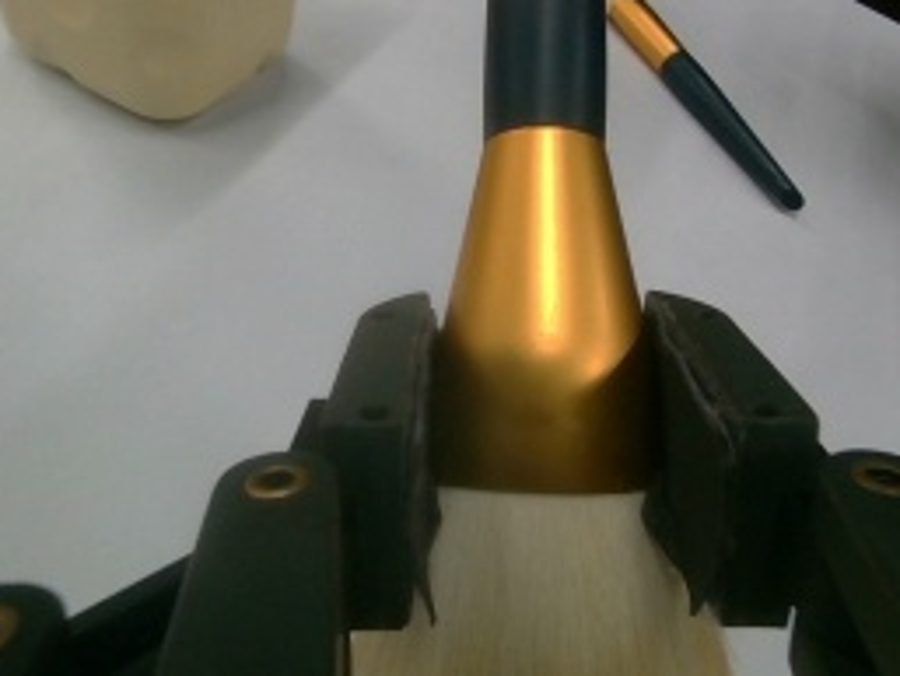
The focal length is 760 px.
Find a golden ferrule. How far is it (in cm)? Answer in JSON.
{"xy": [541, 359], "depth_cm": 8.0}
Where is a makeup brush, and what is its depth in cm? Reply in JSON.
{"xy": [565, 642], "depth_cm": 7.4}
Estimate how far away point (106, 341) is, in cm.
21.5
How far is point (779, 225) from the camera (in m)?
0.34
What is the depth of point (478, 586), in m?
0.08
